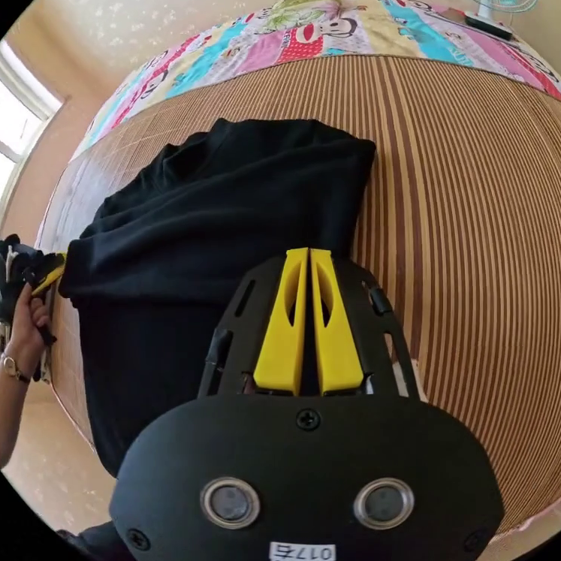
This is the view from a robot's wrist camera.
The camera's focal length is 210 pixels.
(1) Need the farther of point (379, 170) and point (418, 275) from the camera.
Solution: Point (379, 170).
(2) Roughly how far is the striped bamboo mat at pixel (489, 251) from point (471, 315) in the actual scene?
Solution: Approx. 0.059 m.
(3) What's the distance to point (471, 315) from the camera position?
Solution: Approx. 0.121 m.
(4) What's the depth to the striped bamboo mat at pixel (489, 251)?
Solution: Approx. 0.122 m.
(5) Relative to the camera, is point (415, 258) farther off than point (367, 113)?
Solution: No.
